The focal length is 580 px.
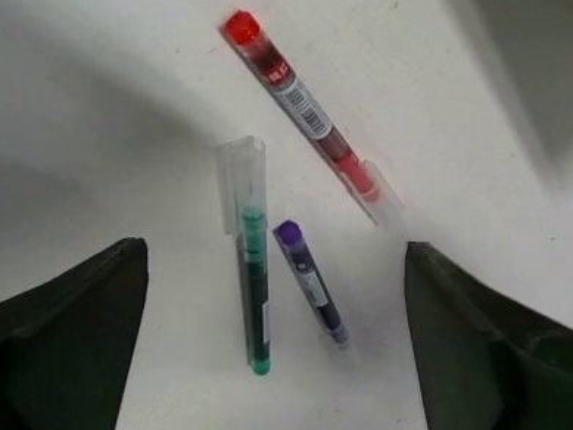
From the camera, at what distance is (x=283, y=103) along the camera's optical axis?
19.7 centimetres

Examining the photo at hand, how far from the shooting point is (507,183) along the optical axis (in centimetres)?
32.4

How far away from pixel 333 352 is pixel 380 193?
116 millimetres

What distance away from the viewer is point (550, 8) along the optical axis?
249mm

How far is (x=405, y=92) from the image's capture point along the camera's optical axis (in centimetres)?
23.3

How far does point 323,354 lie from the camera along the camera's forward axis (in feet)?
1.088

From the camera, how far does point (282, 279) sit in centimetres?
26.8

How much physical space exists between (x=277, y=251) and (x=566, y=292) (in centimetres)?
35.1

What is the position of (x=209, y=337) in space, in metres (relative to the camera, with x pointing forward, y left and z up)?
(0.266, 0.035, -0.056)

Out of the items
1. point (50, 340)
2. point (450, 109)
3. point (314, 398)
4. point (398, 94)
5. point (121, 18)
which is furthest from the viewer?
point (314, 398)

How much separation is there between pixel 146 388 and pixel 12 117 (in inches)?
5.94

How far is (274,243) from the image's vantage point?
24.9cm

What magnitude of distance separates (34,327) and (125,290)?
0.149 feet

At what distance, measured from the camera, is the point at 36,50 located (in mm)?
150

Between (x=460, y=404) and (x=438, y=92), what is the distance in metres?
0.170

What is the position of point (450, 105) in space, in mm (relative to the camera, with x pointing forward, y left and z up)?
(253, -73, 49)

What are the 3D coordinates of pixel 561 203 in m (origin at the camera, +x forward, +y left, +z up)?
(0.381, -0.183, 0.007)

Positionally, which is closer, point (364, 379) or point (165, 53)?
point (165, 53)

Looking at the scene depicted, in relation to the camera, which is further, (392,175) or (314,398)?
(314,398)

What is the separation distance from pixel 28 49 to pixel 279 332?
0.616 feet

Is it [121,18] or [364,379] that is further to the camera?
[364,379]

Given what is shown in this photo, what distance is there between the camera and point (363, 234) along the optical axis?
0.915ft

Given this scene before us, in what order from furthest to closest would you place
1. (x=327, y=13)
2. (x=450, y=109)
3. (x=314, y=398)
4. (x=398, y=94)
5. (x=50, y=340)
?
(x=314, y=398) > (x=450, y=109) > (x=398, y=94) > (x=327, y=13) > (x=50, y=340)
